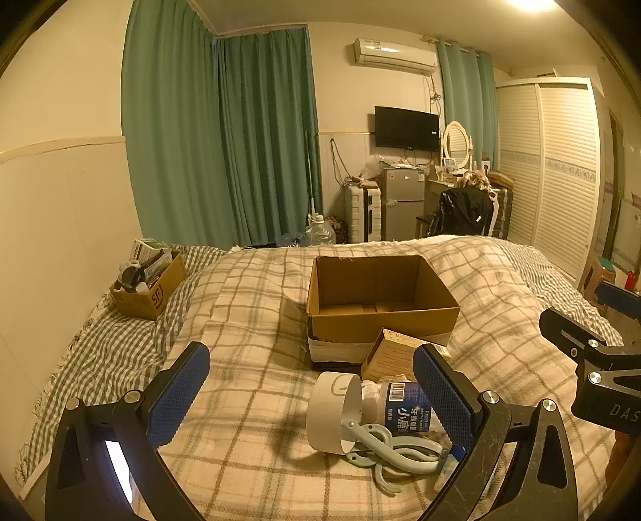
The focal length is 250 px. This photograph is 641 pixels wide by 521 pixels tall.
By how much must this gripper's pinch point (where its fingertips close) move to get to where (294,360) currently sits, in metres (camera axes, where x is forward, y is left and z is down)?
(0.215, 0.024, 0.092)

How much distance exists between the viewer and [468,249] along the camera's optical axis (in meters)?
0.53

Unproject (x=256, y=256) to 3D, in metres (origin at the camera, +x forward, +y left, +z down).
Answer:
(0.662, 0.149, -0.047)

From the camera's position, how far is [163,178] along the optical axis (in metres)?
1.07

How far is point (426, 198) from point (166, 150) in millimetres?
2216

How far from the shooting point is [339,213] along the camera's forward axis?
247.7 cm

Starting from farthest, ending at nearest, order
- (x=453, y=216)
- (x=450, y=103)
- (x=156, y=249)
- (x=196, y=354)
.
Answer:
(x=450, y=103)
(x=453, y=216)
(x=156, y=249)
(x=196, y=354)

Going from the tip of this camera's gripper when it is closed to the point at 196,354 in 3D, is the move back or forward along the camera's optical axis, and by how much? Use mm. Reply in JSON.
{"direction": "back", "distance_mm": 40}

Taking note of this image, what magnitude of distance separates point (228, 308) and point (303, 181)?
2200 millimetres

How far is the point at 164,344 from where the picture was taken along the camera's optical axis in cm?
43.3

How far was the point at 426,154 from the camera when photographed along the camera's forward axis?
2.19 m

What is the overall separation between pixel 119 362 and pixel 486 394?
0.61 metres

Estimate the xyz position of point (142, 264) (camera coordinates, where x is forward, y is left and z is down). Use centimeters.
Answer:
(55.1, 45.4, -2.5)

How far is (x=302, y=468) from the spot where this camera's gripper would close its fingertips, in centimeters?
14.8

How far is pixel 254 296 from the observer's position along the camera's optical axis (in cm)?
46.6

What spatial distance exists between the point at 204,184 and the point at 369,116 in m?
1.70

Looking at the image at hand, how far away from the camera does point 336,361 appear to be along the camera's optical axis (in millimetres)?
338

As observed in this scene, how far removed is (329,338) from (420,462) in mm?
197

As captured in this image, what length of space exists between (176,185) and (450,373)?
4.983 feet

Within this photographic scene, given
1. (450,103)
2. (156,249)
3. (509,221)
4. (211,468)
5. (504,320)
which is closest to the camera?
(211,468)

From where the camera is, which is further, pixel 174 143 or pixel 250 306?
pixel 174 143

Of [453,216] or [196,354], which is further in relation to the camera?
[453,216]

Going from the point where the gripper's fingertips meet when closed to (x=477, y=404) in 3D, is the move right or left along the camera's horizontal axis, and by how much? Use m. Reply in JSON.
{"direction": "right", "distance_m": 0.054}

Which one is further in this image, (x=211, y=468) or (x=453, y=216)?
(x=453, y=216)

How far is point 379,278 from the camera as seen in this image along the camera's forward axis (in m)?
0.48

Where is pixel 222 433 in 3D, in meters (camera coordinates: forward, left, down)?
(0.196, 0.088, 0.159)

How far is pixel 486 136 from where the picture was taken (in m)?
2.03
